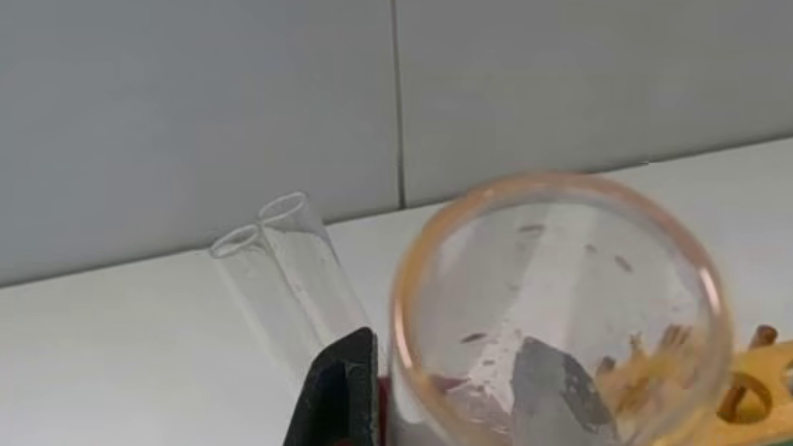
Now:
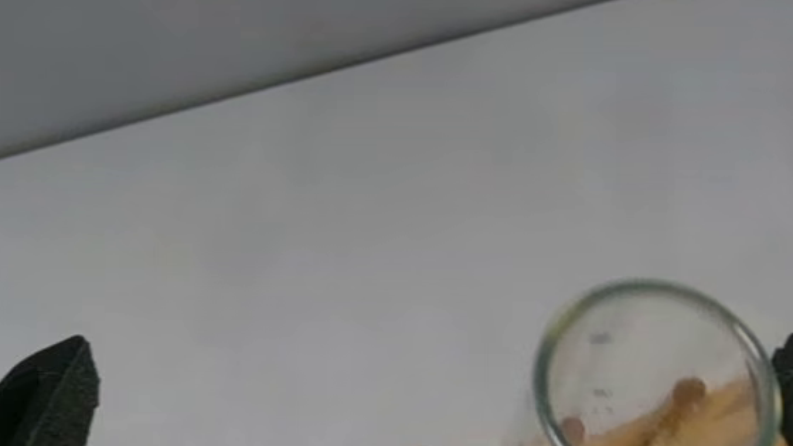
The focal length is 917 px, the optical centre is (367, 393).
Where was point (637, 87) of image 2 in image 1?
out of view
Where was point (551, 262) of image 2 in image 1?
[779, 280]
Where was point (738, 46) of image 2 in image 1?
out of view
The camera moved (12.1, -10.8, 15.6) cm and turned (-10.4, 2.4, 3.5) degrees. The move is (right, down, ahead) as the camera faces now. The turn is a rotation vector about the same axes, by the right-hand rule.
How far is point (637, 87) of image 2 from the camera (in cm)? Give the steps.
Same point in image 1: out of view, so can't triangulate
Depth by eye ≈ 30.5 cm
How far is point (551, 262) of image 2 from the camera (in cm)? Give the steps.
Same point in image 1: (779, 280)
Lens distortion: small
With the camera's turn undone = (779, 280) rotated by (10.4, -2.4, -3.5) degrees = (737, 84)
Shift in x = 737 - 551 = 186 px
Pixels from centre = 737 - 367 = 370 px
Depth = (focal length × move right - pixels from centre × move ahead) / shift = (917 × 12.1 - 370 × 15.6) / 186 = (11095.7 - 5772) / 186 = 5323.7 / 186 = 28.6 cm
